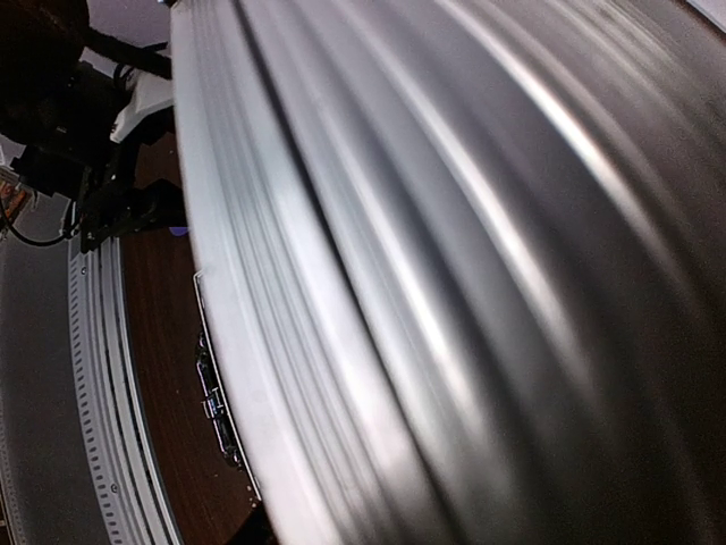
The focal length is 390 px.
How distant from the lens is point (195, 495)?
276 millimetres

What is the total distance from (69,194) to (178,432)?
0.367m

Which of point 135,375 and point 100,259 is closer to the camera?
point 135,375

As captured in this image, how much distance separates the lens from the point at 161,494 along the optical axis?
0.946ft

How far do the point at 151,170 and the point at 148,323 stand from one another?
19.5cm

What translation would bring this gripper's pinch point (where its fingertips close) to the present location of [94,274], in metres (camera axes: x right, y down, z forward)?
(-0.351, -0.049, 0.313)

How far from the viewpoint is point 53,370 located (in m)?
0.395

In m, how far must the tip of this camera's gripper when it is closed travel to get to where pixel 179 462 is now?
0.289

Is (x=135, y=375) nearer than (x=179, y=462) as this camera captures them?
No

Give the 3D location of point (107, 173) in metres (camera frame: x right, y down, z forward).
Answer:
(-0.150, -0.056, 0.181)

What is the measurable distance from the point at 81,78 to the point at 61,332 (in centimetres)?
41.3

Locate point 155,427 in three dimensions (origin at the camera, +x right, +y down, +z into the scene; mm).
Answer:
(-204, 151, 309)

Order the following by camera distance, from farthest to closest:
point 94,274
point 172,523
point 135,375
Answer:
1. point 94,274
2. point 135,375
3. point 172,523

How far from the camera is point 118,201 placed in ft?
0.635

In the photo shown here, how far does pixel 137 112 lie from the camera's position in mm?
172

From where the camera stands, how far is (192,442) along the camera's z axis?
0.957 feet

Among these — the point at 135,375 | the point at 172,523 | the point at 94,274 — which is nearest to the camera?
the point at 172,523

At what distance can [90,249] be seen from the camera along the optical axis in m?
0.420

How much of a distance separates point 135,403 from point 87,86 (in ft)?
0.991

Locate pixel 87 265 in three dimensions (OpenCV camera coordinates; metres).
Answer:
(-0.372, -0.007, 0.416)

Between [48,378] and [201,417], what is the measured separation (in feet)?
1.068

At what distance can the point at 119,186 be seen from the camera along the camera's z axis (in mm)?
179

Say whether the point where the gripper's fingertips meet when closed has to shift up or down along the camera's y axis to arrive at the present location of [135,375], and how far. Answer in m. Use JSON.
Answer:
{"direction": "down", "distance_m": 0.053}

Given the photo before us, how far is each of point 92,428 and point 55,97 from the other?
372 millimetres

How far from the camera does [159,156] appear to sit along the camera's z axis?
417mm
